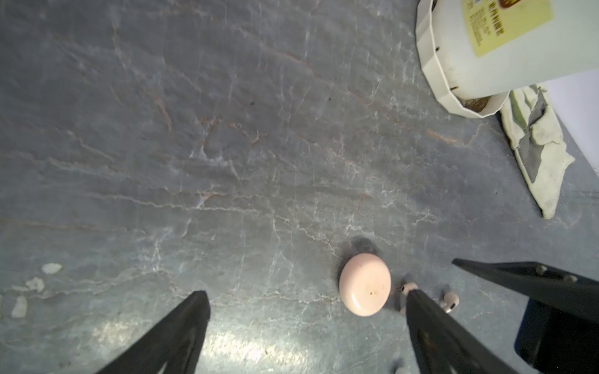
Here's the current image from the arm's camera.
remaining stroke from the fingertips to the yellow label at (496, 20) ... 14.7 centimeters.
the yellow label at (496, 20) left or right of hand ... Right.
